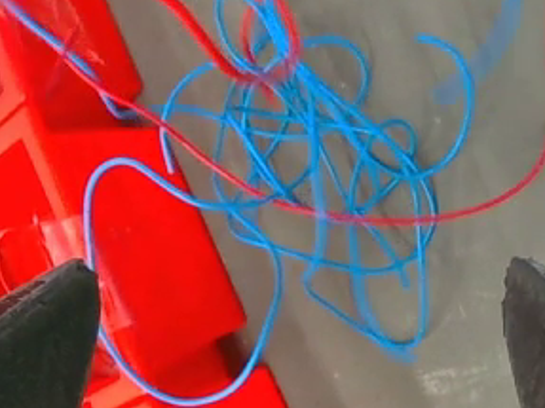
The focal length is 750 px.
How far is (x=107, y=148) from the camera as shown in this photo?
318mm

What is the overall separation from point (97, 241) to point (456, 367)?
0.145 meters

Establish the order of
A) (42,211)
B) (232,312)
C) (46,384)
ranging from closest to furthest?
(46,384) < (232,312) < (42,211)

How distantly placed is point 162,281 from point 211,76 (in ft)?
0.312

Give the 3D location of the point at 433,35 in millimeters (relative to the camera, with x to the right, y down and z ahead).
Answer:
(60, -63, 272)

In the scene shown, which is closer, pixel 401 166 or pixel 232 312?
pixel 401 166

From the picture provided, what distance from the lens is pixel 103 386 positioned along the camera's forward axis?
0.288 metres

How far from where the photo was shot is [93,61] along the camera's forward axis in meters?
0.339

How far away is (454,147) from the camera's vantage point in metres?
0.273

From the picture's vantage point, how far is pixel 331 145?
304 millimetres

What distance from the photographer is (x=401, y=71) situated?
11.09 inches

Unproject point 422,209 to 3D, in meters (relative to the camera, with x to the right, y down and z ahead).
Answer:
(0.058, 0.002, 0.284)

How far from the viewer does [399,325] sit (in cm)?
29.7

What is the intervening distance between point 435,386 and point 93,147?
168mm

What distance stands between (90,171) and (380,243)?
0.119 metres

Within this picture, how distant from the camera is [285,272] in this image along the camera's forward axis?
0.326 metres

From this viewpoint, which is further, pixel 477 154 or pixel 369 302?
pixel 369 302

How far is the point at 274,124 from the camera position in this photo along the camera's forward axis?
31.9 cm

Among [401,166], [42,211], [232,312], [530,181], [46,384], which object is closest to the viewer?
[46,384]

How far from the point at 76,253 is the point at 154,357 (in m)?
0.049

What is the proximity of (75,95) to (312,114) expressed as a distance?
10.3 centimetres

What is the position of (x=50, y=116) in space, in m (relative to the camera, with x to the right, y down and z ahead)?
(-0.089, -0.035, 0.303)

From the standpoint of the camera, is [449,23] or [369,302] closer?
[449,23]
